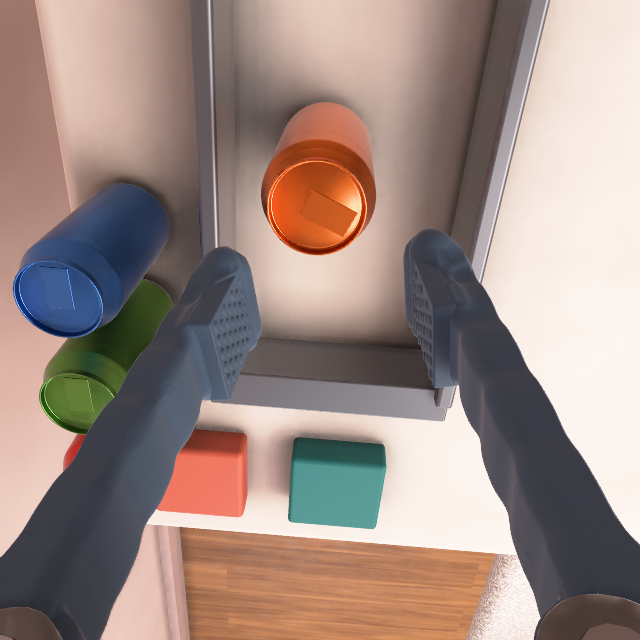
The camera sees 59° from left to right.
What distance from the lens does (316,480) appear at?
0.48 meters

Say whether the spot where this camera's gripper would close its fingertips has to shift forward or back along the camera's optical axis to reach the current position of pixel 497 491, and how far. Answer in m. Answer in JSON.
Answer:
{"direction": "back", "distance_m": 0.066}

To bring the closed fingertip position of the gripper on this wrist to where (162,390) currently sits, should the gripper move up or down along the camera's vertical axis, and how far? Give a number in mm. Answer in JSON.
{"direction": "down", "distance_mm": 25}

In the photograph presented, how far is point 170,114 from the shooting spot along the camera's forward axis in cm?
35.7

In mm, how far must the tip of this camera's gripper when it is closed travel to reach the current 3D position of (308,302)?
246

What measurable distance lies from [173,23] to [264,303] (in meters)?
0.19

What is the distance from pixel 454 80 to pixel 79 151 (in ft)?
0.80

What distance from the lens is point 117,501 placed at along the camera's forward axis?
10.3cm

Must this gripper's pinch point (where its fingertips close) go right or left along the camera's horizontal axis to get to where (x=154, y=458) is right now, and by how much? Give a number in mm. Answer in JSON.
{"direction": "left", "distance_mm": 38}

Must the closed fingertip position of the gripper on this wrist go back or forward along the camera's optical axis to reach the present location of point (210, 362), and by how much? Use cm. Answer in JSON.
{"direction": "back", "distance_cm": 2.9}

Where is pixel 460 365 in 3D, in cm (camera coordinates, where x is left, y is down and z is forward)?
(-3.3, 1.1, 13.2)

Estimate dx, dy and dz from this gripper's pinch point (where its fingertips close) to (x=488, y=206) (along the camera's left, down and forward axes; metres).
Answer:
(-0.091, -0.054, 0.140)

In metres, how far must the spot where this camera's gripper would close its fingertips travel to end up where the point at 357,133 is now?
0.15

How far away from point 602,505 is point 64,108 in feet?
1.24

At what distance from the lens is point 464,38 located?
32.7 cm

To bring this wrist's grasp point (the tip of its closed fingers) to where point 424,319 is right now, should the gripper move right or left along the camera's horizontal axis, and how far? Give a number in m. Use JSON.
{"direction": "right", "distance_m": 0.025}

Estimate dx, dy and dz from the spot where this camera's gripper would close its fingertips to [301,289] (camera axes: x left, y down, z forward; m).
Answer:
(0.017, -0.013, 0.241)

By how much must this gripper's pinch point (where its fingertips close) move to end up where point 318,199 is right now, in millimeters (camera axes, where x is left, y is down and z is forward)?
(4, -45, 82)

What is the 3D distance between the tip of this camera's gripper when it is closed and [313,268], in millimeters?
233

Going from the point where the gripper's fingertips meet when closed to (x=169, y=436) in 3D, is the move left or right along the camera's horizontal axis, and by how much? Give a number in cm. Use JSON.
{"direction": "left", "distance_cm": 3.7}
